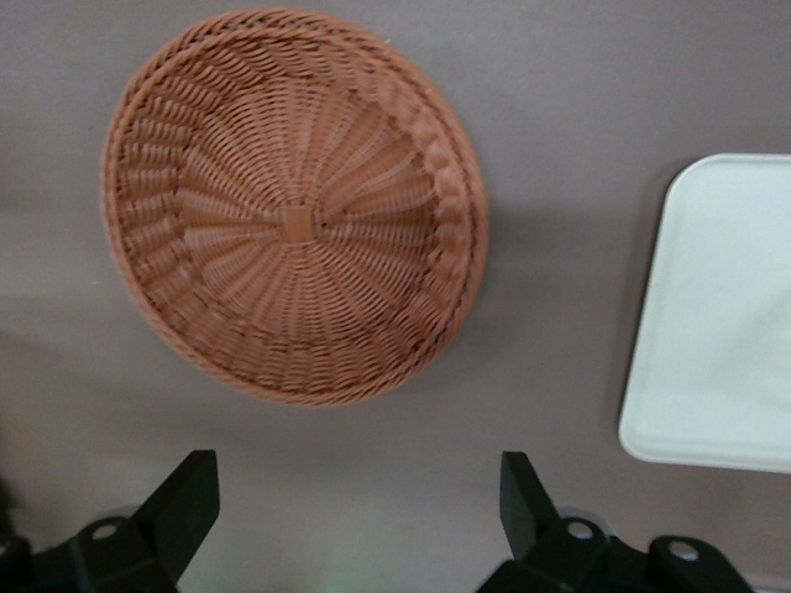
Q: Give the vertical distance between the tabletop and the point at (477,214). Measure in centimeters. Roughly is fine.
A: Its height is 6 centimeters.
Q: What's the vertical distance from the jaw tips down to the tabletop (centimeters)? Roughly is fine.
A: The drop is 26 centimeters.
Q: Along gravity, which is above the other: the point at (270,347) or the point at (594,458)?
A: The point at (270,347) is higher.
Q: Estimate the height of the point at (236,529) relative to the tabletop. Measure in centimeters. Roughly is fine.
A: Its height is 0 centimeters.
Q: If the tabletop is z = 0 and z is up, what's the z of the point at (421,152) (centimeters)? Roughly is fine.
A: It's 2 centimeters up.
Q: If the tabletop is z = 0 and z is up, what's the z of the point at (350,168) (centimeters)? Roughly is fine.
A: It's 2 centimeters up.
